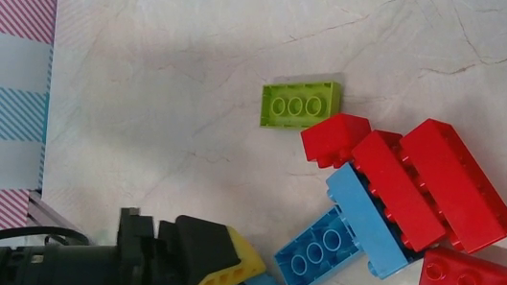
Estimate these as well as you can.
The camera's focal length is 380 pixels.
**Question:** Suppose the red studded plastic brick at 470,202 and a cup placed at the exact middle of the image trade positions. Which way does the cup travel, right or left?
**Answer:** Right.

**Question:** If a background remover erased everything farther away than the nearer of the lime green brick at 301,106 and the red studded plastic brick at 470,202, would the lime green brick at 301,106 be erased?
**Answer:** Yes.

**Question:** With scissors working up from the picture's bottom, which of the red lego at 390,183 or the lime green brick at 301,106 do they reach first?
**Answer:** The red lego.

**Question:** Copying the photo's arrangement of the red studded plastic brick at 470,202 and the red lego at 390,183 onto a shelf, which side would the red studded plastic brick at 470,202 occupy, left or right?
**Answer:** Right.

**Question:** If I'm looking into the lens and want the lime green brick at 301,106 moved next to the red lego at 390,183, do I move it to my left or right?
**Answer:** Left.

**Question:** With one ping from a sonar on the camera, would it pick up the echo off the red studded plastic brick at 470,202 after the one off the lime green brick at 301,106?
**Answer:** No.

